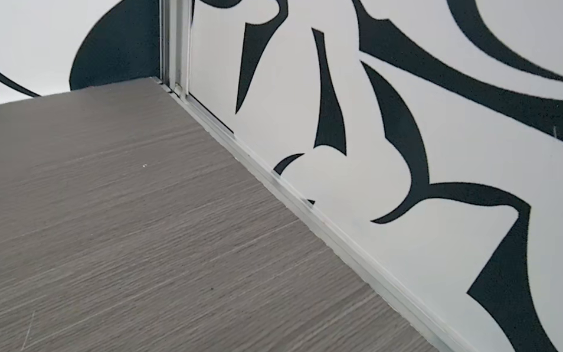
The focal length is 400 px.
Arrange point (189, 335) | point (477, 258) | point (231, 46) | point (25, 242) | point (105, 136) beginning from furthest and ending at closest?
point (231, 46) > point (105, 136) > point (477, 258) > point (25, 242) > point (189, 335)

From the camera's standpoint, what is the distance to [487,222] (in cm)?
31.1

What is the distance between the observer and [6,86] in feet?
1.469

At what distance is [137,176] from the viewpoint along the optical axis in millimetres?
371

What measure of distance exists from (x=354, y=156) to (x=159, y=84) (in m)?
0.290

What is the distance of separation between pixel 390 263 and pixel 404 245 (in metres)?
0.027

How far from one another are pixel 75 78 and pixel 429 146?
43.3 centimetres

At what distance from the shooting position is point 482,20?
0.279 metres

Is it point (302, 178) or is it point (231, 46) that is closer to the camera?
point (302, 178)

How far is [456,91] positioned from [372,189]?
0.111 metres

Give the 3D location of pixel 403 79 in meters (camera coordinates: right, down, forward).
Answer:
(0.091, -0.069, 0.331)

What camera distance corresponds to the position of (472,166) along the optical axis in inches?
12.15

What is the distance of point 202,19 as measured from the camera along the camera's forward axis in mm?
525

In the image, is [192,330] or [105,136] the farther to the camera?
[105,136]

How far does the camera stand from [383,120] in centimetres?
35.5

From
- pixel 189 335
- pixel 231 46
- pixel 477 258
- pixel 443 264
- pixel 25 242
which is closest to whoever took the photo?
pixel 189 335

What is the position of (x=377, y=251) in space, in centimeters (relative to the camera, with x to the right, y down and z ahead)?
(8.8, 6.9, 39.8)

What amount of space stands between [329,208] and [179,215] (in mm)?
165

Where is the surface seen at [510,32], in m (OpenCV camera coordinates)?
(0.135, -0.080, 0.270)

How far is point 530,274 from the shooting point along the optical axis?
0.299 meters

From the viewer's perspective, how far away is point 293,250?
332 mm

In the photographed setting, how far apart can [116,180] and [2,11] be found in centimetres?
24.5

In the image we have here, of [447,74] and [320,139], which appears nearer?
[447,74]
